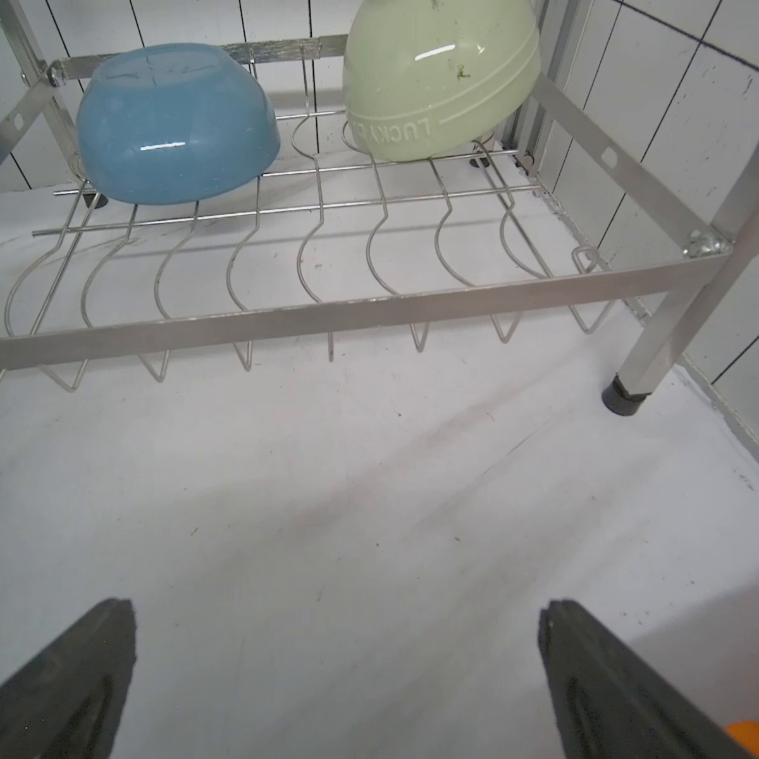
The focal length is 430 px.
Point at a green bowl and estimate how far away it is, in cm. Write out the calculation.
Position in the image: (442, 61)
Opposite edges: (343, 80), (536, 80)
Size in pixels = 536 - 343 = 193 px
True size ≈ 10.4 cm
Distance from the camera = focal length * true size / size in pixels = 430 * 10.4 / 193 = 23.2 cm
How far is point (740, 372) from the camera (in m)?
0.25
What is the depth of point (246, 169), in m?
0.24
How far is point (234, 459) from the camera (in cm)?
20.1
